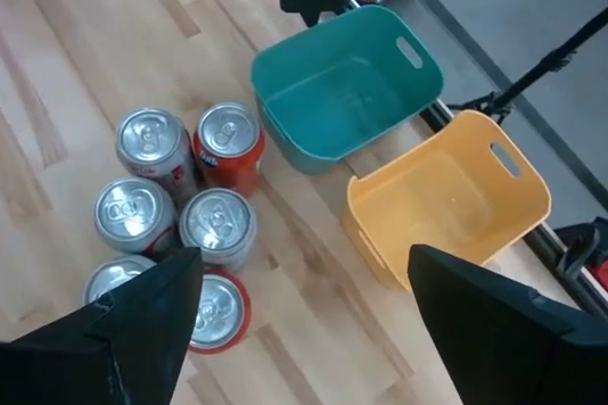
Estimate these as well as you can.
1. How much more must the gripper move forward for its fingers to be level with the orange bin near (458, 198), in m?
0.339
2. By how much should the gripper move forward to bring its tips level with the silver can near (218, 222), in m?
0.181
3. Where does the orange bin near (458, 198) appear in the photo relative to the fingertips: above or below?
above
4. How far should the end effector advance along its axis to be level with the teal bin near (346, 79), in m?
0.429
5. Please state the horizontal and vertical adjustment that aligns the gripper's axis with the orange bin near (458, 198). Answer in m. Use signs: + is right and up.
0.211, -0.101
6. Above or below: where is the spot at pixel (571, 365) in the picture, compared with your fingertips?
below
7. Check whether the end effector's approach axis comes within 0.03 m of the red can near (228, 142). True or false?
false
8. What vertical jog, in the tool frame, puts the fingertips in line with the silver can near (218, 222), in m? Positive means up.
-0.065
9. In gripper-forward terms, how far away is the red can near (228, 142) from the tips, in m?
0.225
